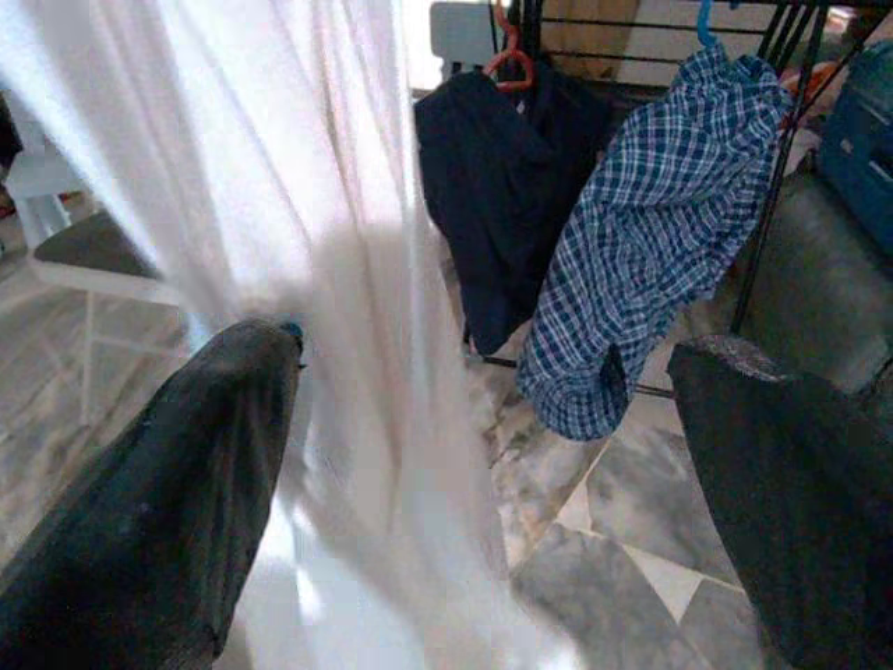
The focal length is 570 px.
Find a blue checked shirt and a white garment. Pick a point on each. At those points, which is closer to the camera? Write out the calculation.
Blue checked shirt: at (664, 215), depth ≈ 56.6 cm
White garment: at (240, 129), depth ≈ 9.1 cm
Depths: 9.1 < 56.6
Closer: white garment
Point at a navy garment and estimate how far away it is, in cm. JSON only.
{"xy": [507, 173], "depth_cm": 58.5}
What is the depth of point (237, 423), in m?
0.071
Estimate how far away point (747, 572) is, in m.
0.078
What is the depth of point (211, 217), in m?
0.091
